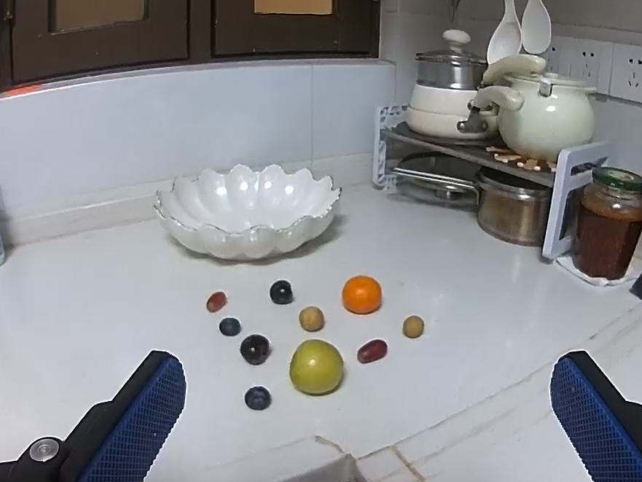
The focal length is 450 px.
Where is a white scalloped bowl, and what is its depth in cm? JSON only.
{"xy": [242, 214], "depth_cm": 73.4}
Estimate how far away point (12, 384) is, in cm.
32.0
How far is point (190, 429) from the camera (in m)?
0.320
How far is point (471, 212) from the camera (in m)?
0.809
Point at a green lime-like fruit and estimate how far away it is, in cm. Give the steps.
Pixel: (315, 368)
Edges: (289, 367), (343, 367)
Size in the image = 343 - 289 = 54 px
Real size ≈ 4.6 cm
Depth = focal length * real size / size in the image = 450 * 4.6 / 54 = 38.3 cm
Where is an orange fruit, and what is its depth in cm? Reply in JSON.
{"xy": [363, 292], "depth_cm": 48.8}
